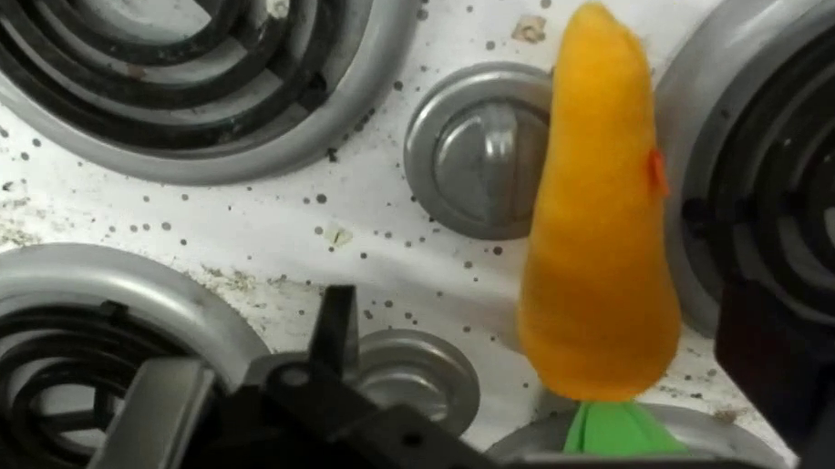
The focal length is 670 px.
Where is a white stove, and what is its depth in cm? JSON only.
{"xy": [280, 221], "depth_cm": 21.1}
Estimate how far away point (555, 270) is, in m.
0.17
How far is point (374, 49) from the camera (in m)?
0.17
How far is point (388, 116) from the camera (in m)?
0.19
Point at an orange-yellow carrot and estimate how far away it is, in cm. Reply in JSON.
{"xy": [600, 221], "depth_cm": 15.9}
